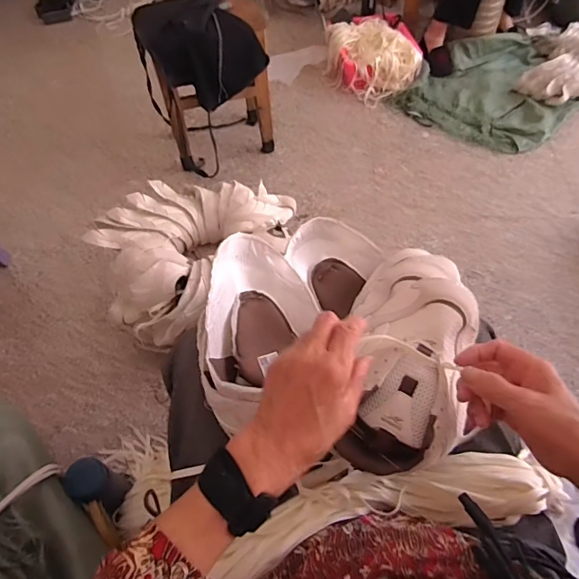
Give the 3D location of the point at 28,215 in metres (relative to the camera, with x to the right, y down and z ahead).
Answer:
(-0.791, -0.226, 1.349)

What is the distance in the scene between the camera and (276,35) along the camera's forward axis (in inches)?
77.03

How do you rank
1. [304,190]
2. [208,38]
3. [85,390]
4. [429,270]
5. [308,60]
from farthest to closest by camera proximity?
1. [308,60]
2. [304,190]
3. [208,38]
4. [85,390]
5. [429,270]

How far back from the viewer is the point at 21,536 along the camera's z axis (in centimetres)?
59.9

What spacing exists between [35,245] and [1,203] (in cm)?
22.9

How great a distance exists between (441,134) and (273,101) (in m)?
0.607

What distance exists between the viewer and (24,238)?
129.5 cm

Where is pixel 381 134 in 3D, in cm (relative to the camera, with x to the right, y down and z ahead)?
(32.0, -53.9, 153.6)

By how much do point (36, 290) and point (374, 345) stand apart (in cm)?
105.6

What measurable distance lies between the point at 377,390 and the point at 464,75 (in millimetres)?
1619

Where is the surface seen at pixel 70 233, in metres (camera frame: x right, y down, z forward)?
(-0.644, -0.166, 1.306)

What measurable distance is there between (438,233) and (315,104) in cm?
71.0

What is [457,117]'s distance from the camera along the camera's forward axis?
1.550m

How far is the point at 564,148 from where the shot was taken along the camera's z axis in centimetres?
144.8

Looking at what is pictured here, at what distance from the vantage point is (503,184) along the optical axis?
4.518ft

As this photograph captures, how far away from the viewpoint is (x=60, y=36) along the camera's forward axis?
1924 mm

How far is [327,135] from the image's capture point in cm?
154.1

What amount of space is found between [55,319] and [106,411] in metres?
0.304

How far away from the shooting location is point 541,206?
132.7 cm

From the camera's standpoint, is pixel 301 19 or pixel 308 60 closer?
pixel 308 60

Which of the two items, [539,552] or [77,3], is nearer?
[539,552]

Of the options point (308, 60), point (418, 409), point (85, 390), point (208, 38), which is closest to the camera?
point (418, 409)

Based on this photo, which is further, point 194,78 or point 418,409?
point 194,78
